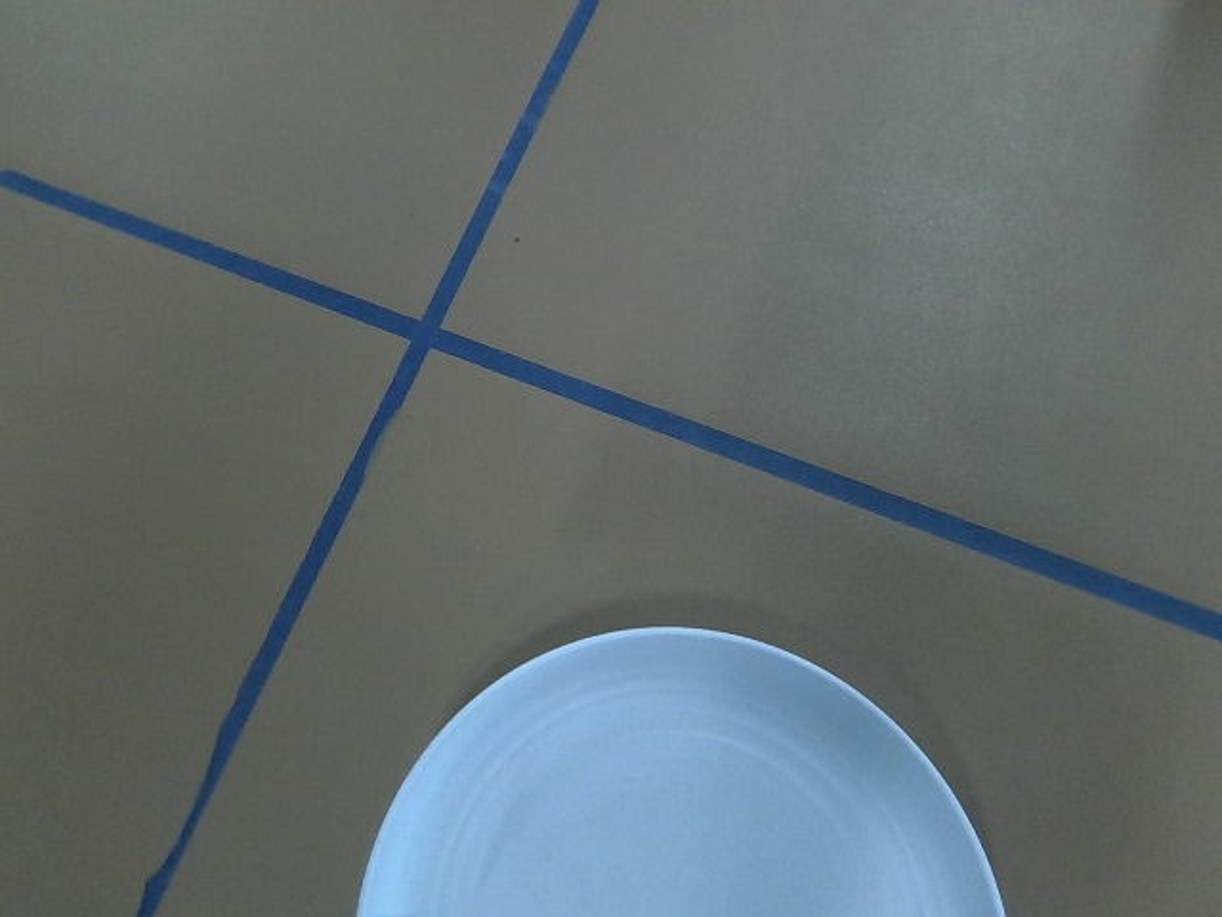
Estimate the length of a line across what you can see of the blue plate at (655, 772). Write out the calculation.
Real size ≈ 19.5 cm
Opposite edges: (411, 772), (936, 772)
Apparent size = 936 - 411 = 525 px
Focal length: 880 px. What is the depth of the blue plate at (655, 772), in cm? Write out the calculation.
Depth = focal length × real size / apparent size = 880 × 19.5 / 525 = 32.7 cm
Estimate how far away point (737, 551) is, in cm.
36.6
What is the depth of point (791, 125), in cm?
40.7
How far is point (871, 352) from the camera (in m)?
0.378
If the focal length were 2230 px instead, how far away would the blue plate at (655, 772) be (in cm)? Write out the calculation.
Depth = focal length × real size / apparent size = 2230 × 19.5 / 525 = 82.8 cm
